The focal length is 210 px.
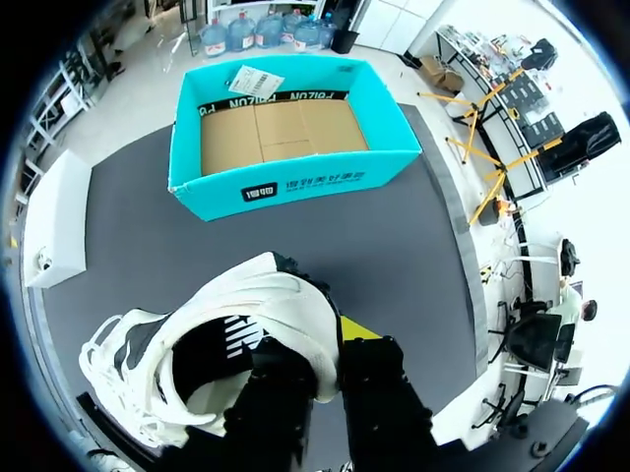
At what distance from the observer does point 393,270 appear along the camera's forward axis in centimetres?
43.4

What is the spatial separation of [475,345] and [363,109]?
75.9 cm

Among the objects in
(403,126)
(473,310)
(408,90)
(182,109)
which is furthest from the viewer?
(408,90)

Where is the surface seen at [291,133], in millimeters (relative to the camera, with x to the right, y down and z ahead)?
(-85, -251, 423)

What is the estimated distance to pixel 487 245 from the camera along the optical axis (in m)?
1.626

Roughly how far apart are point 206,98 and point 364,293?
22.10 inches

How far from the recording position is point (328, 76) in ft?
1.232

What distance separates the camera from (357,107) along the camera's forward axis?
1.459 ft

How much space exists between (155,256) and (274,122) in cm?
39.9

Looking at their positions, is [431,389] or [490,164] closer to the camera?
[431,389]

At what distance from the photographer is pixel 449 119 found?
1.852 m

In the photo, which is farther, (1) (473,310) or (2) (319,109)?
(1) (473,310)

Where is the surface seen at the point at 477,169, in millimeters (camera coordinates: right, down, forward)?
(1690, -823, 1791)

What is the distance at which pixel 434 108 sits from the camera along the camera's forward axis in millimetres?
1816

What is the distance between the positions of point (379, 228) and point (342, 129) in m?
0.262

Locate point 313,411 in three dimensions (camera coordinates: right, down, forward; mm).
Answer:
(-33, 366, 334)

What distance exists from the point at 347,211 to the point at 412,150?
0.604 feet

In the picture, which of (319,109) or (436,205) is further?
(436,205)

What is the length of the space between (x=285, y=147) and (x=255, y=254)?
240 millimetres

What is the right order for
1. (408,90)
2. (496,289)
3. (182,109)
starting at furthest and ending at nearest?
(408,90) > (496,289) > (182,109)

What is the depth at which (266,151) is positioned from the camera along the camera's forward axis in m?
0.401

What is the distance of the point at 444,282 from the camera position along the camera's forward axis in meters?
0.468

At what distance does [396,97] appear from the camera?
1663mm
